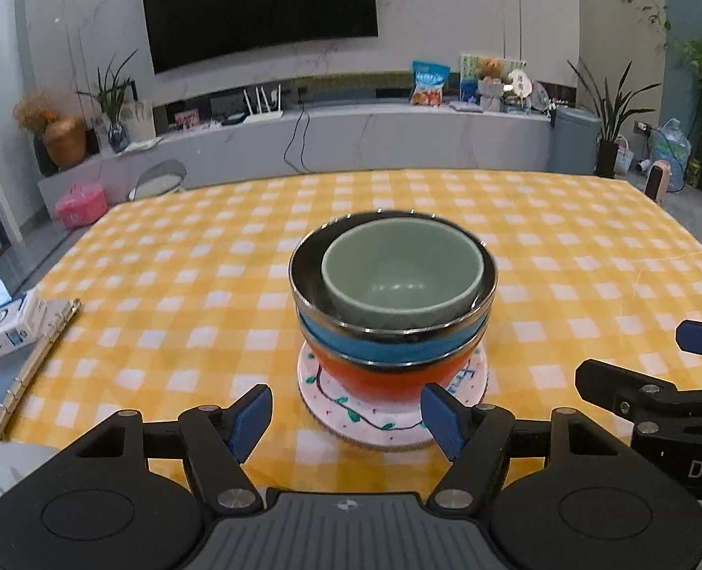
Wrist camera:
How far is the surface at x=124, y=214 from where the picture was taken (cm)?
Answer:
64.2 centimetres.
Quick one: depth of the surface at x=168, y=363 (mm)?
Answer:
318 millimetres.
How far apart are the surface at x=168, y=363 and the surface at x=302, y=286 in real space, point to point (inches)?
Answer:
7.7 inches.
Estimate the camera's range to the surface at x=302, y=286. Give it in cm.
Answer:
21.2 centimetres.
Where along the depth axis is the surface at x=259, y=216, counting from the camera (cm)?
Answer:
55.2 centimetres.
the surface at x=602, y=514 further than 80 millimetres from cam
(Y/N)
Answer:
N.
